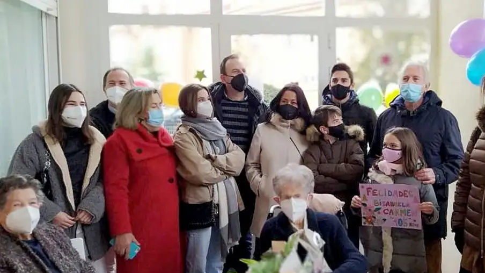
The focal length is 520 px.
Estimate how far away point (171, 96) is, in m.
4.145
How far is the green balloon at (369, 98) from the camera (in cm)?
418.8
